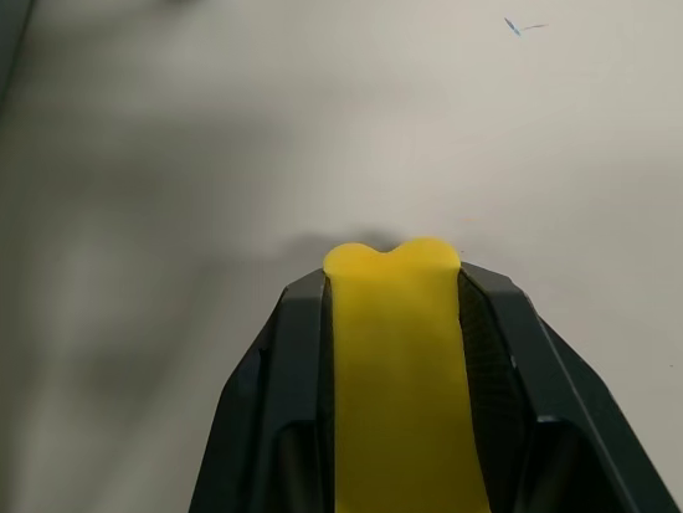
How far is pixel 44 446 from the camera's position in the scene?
10.0cm

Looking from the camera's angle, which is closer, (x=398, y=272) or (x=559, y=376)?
(x=559, y=376)

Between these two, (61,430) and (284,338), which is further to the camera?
(61,430)

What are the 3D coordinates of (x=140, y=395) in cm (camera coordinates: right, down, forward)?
(-4.3, 3.0, 10.6)

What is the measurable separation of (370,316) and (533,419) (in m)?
0.036

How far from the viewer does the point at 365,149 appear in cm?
13.3

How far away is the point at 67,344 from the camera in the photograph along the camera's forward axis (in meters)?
0.108

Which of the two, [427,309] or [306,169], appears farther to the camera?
[306,169]

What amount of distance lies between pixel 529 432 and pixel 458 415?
0.071 feet

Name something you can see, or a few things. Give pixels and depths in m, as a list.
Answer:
- eraser (401, 378): 0.085 m

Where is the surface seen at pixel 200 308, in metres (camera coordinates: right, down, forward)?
(-0.033, 0.012, 0.114)

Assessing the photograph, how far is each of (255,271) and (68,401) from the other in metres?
0.048

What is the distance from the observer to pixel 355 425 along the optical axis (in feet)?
0.272

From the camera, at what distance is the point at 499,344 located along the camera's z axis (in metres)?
0.069

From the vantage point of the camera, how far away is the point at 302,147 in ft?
0.434

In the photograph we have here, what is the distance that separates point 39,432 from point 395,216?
0.093 metres

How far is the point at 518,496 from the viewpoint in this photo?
0.066m

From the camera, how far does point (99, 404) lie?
0.342ft
